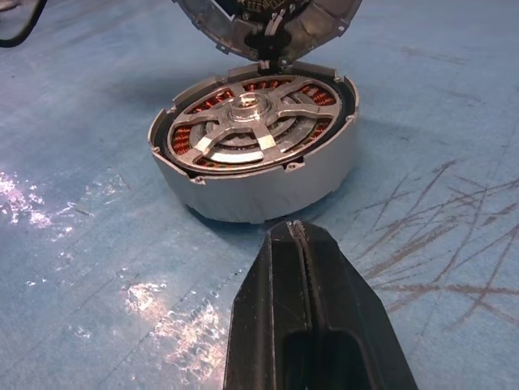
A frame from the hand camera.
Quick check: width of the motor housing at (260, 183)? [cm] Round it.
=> 9 centimeters
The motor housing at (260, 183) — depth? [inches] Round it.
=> Around 5 inches.
